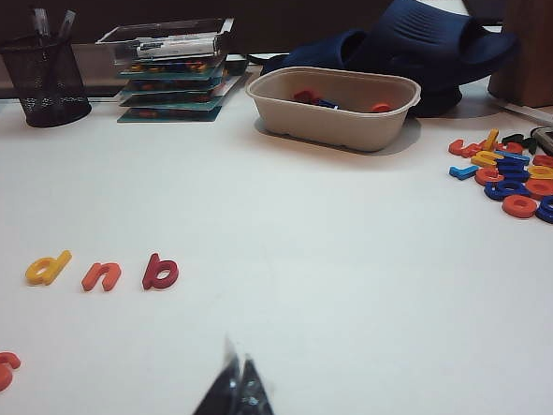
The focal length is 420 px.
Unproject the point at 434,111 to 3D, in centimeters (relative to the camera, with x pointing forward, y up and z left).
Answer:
(50.4, 11.3, -18.8)

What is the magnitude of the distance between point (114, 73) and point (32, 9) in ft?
0.53

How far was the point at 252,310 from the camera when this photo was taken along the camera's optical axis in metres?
0.28

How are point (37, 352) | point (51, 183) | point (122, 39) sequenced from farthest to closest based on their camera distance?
point (122, 39) > point (51, 183) > point (37, 352)

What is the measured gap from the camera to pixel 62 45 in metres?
0.54

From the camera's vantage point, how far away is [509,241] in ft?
1.04

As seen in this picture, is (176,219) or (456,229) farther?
(176,219)

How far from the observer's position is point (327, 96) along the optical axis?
0.53 meters

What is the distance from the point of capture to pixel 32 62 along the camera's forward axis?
52.2 cm

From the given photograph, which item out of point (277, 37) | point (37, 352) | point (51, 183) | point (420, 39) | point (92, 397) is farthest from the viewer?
point (277, 37)

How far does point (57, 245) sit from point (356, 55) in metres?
0.38

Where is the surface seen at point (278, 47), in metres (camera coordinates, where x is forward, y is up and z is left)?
(0.686, 0.259, -0.003)

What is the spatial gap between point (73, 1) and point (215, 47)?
0.28 metres

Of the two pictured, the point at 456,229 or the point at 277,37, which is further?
the point at 277,37

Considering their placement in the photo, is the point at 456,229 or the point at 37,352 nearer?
the point at 37,352

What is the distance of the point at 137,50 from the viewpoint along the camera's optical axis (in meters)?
0.58

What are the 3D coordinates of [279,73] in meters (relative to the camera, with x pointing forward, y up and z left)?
(0.530, 0.167, -0.004)

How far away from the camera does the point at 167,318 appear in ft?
0.92

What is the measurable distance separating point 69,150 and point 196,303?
1.018ft

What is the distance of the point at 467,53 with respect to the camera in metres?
0.47

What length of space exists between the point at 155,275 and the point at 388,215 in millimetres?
191

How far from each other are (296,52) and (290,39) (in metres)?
0.11

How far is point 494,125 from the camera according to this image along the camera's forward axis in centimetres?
47.7
